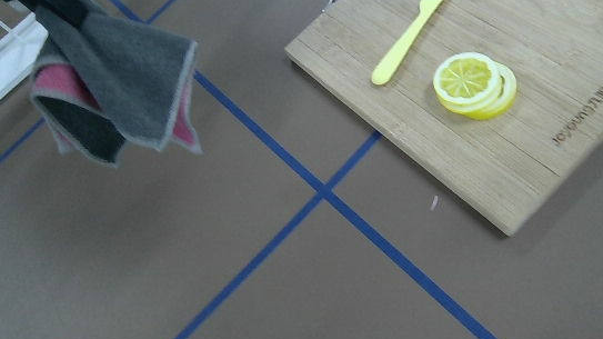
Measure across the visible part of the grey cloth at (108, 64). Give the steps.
Physical size ≈ 12.2 cm
Opposite edges: (49, 36), (180, 100)
Size in pixels = sqrt((180 - 49)^2 + (100 - 36)^2) = 146 px
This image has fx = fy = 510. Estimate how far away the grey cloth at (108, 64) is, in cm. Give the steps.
Depth = focal length * physical size / size in pixels = 510 * 12.2 / 146 = 42.6 cm
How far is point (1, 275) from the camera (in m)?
0.593
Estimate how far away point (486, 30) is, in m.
0.518
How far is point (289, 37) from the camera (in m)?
0.618
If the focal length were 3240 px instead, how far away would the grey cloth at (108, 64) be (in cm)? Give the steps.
Depth = focal length * physical size / size in pixels = 3240 * 12.2 / 146 = 270.7 cm
